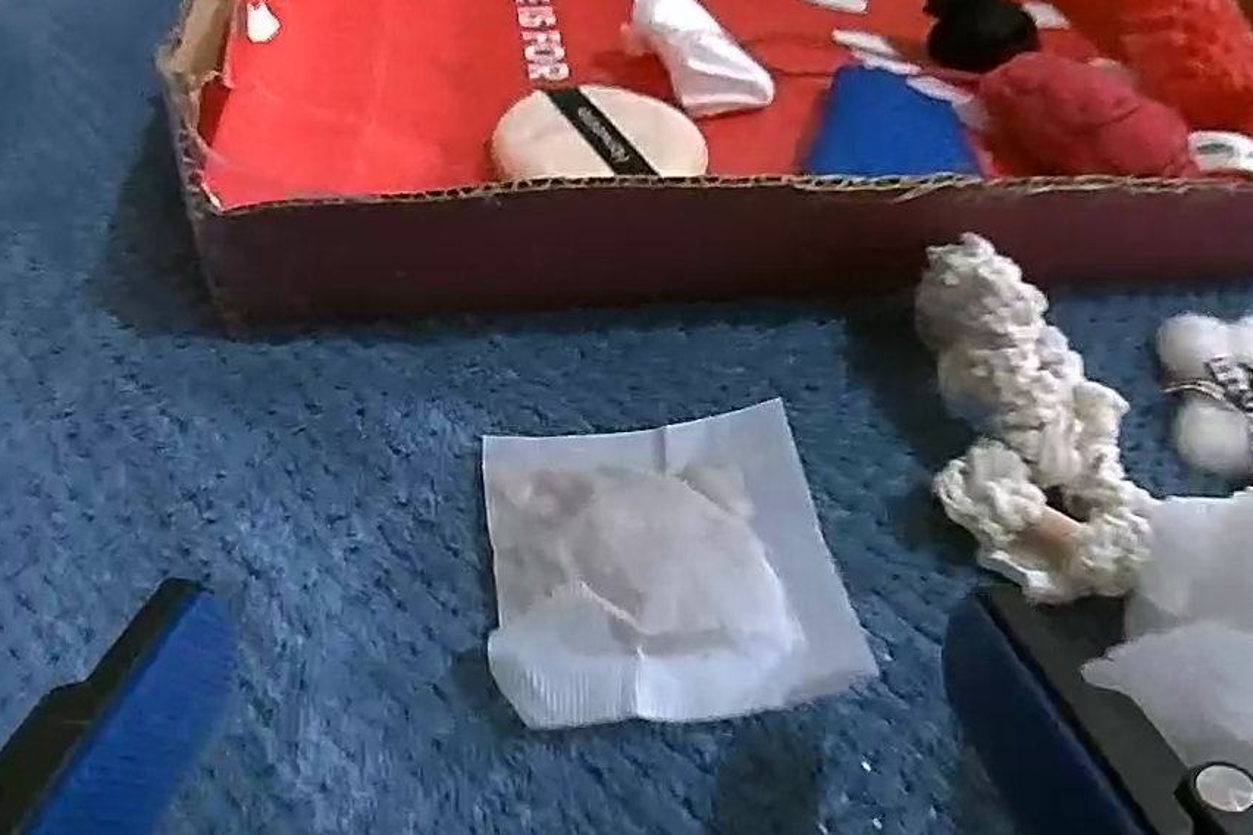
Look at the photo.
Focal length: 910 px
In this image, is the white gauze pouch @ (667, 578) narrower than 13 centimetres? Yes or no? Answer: yes
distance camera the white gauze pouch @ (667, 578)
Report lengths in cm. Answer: 13.9
